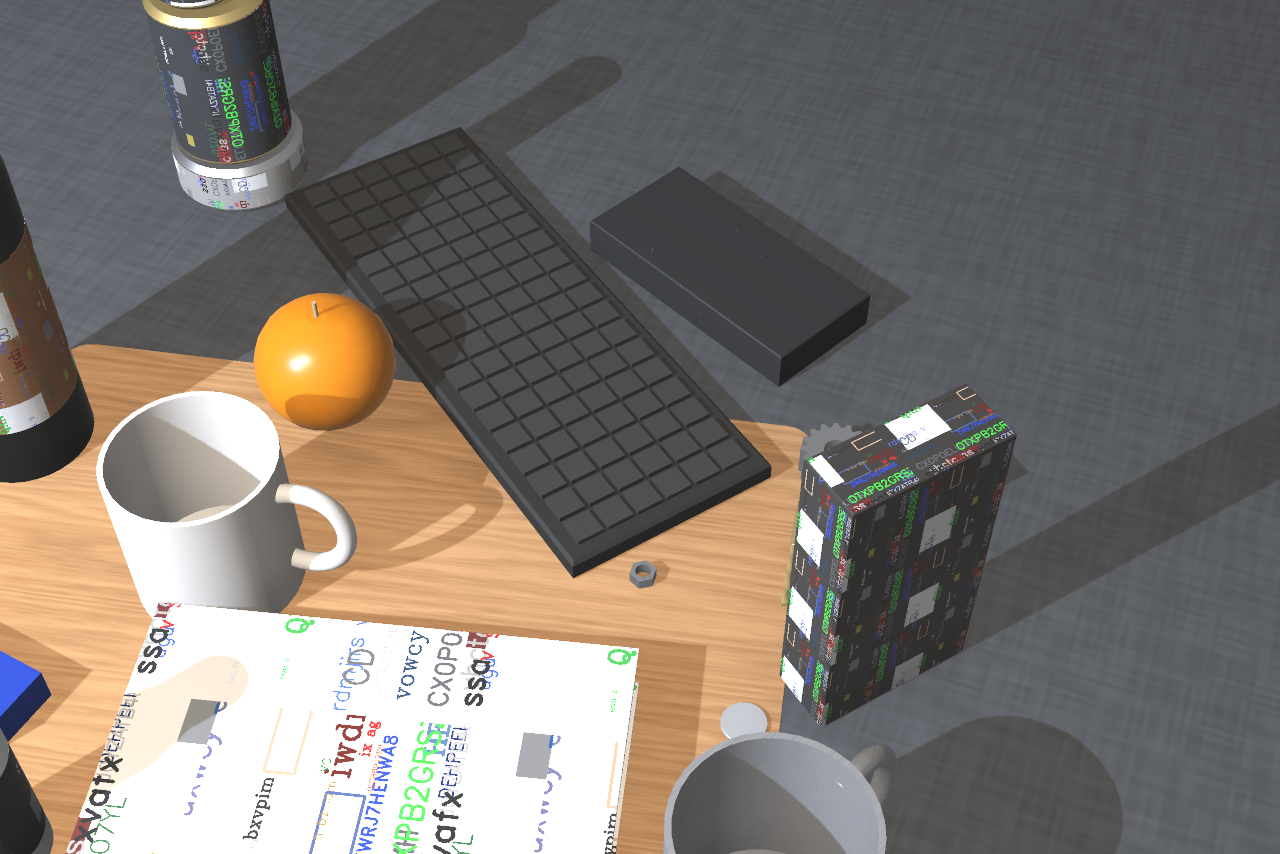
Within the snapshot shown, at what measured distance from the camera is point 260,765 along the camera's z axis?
79.7cm

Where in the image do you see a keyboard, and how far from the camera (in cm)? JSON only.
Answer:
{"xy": [527, 350], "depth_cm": 99.9}

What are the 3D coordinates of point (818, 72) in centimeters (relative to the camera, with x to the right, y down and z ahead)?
(12.7, -25.2, 120.8)

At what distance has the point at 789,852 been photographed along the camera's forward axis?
0.796 meters

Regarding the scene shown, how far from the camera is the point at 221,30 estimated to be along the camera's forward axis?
100.8 cm

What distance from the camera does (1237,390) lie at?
1003 mm

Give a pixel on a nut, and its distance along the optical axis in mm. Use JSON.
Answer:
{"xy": [642, 568], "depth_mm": 910}

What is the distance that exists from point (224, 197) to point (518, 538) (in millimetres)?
334

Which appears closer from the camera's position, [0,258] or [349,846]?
[349,846]

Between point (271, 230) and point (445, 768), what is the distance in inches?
17.30

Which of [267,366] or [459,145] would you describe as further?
[459,145]

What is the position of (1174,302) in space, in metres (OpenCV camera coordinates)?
(0.331, -0.077, 1.053)

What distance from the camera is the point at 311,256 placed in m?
1.079

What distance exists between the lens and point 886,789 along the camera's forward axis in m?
0.770

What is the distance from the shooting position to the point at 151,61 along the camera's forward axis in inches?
47.85

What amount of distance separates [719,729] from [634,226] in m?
0.351

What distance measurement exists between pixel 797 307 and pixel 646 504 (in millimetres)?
171

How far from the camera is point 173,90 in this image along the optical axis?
1048mm

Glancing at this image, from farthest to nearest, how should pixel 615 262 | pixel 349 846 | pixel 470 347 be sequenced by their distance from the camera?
1. pixel 615 262
2. pixel 470 347
3. pixel 349 846
